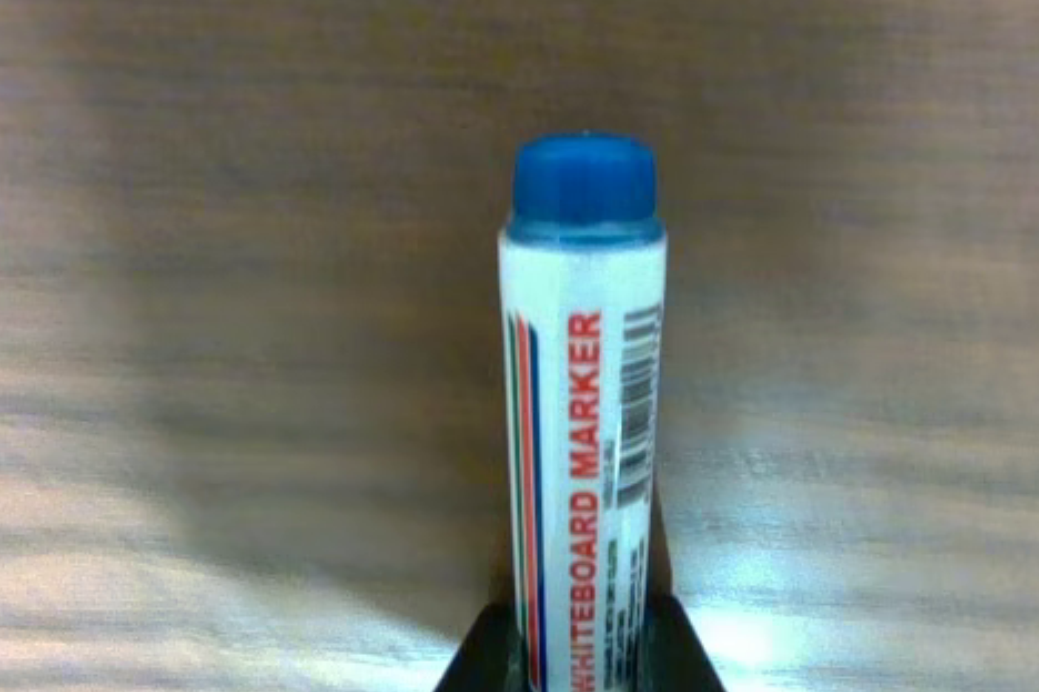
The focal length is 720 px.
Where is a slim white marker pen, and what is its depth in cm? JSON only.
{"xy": [582, 238], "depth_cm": 6.1}
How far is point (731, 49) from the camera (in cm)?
7.0
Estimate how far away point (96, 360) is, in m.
0.081
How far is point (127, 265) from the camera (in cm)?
7.7
